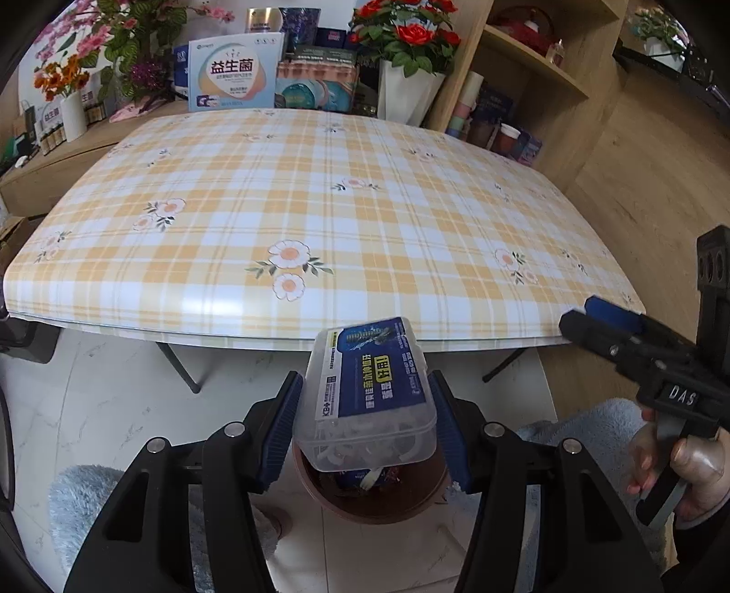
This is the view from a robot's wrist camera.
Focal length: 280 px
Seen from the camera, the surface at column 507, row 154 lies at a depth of 71.0cm.
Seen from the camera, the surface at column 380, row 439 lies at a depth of 9.1cm.
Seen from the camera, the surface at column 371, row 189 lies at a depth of 35.5cm.
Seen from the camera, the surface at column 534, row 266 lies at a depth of 34.3cm.
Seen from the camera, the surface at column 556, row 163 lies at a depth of 67.2cm.
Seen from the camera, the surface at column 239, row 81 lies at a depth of 52.1cm.
